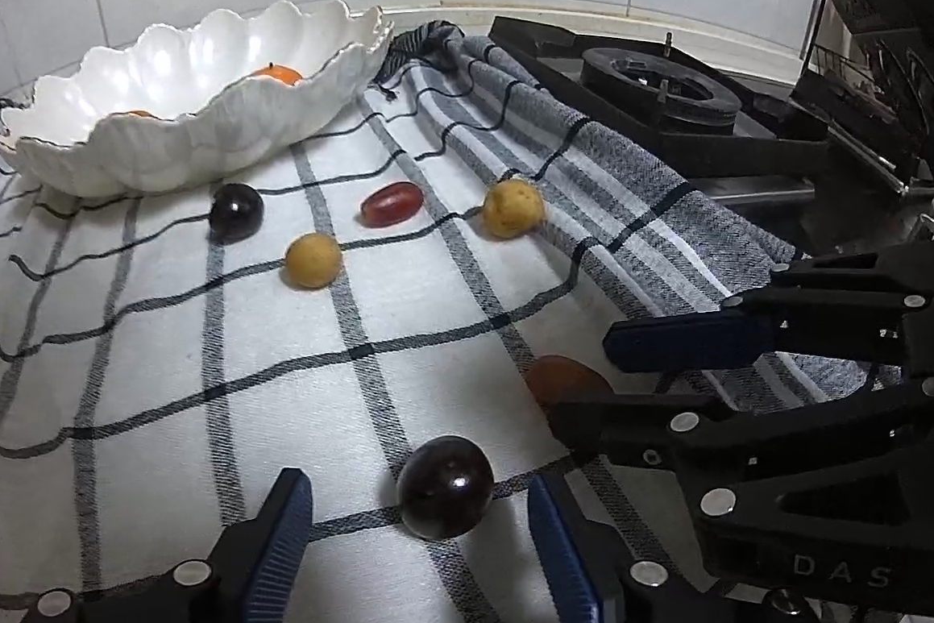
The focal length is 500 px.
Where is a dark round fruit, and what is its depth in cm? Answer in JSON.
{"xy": [445, 482], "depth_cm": 12.2}
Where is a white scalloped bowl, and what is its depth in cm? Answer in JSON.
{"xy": [216, 118], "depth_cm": 19.8}
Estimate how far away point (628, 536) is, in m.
0.131
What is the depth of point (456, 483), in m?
0.122
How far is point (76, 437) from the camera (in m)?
0.149
